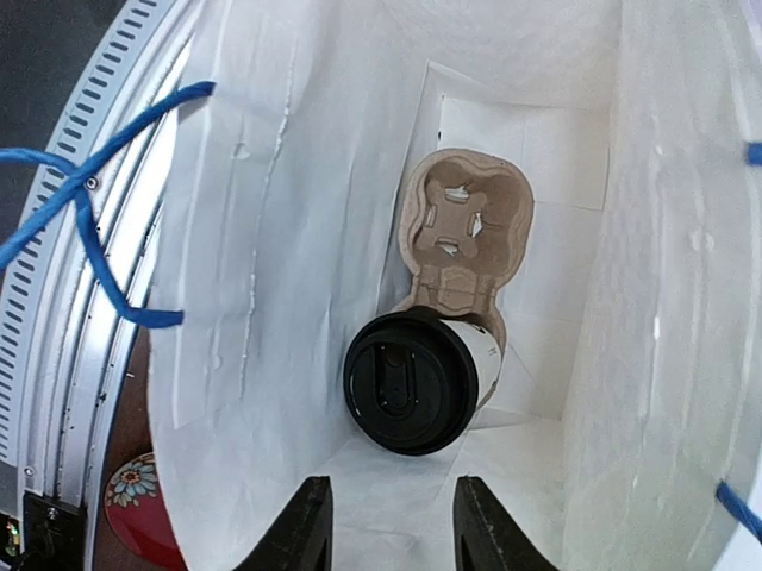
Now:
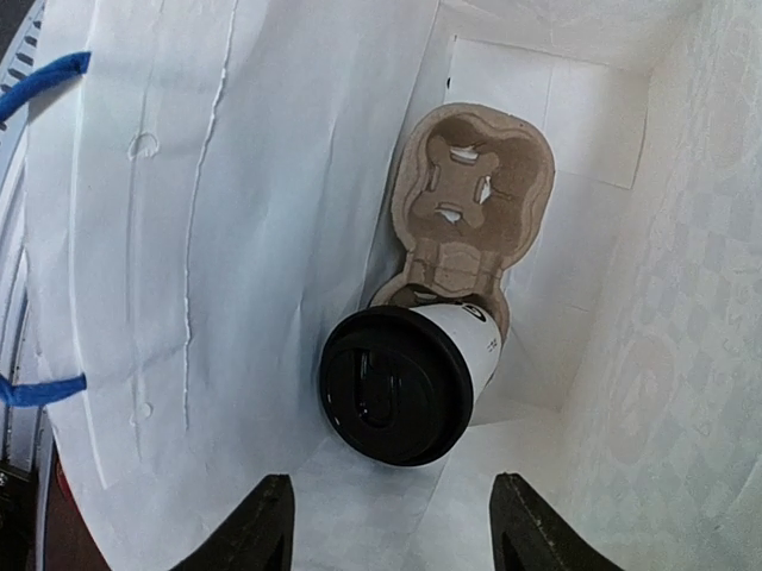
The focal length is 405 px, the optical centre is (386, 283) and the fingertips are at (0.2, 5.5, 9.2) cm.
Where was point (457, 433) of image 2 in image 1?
[465, 419]
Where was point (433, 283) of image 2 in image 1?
[437, 303]
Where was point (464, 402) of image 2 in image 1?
[470, 389]
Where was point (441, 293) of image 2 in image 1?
[444, 312]
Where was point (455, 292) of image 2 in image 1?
[456, 310]
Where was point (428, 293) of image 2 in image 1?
[433, 311]
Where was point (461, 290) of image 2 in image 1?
[461, 309]
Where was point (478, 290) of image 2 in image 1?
[476, 310]
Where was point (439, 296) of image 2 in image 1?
[443, 315]
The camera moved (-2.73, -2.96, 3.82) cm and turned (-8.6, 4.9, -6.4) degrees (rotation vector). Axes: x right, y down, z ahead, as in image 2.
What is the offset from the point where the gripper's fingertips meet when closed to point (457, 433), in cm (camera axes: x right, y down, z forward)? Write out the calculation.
In image 1: (465, 419)
Lens distortion: small
Corrected for the turn = (465, 419) rotated by (8.6, -4.9, 6.4) degrees = (416, 359)
Shift in y = 359 − 433 = -74 px
Pixels from centre = 359 − 283 = 76 px
Depth = (focal length × move down − pixels from centre × move ahead) / shift = (405 × (-2.96) − 76 × 3.82) / (-74) = (-1198.8 − 290.32) / (-74) = -1489.12 / (-74) = 20.1 cm
Right of the camera ≈ 3.7 cm
Down from the camera ≈ 7.9 cm
From the fingertips = (right, down, depth) − fingertips = (3.7, 7.9, 20.1) − (0.2, 5.5, 9.2) = (3.5, 2.4, 10.9) cm
Is that point where the fingertips would close? no
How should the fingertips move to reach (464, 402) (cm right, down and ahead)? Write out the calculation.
In image 1: (470, 389)
Lens distortion: small
Corrected for the turn = (470, 389) rotated by (8.6, -4.9, 6.4) degrees = (424, 332)
Shift in y = 332 − 402 = -70 px
Pixels from centre = 332 − 283 = 49 px
Depth = (focal length × move down − pixels from centre × move ahead) / shift = (405 × (-2.96) − 49 × 3.82) / (-70) = (-1198.8 − 187.18) / (-70) = -1385.98 / (-70) = 19.8 cm
Right of the camera ≈ 4.0 cm
Down from the camera ≈ 6.1 cm
From the fingertips = (right, down, depth) − fingertips = (4.0, 6.1, 19.8) − (0.2, 5.5, 9.2) = (3.8, 0.6, 10.6) cm
Is that point where the fingertips would close? no
